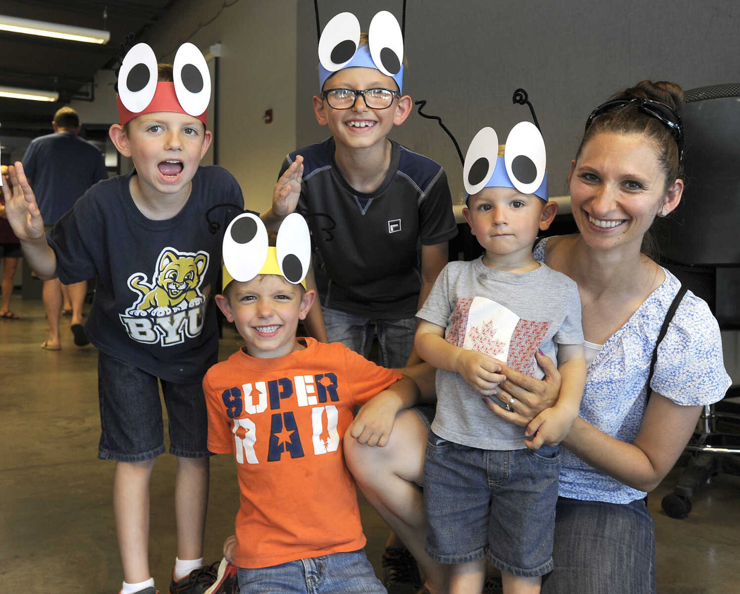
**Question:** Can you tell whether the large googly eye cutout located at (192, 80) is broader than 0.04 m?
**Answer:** Yes

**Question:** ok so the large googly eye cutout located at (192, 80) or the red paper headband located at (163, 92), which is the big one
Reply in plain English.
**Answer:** The bigger one is the red paper headband.

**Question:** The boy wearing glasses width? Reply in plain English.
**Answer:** I'd estimate 0.36 m.

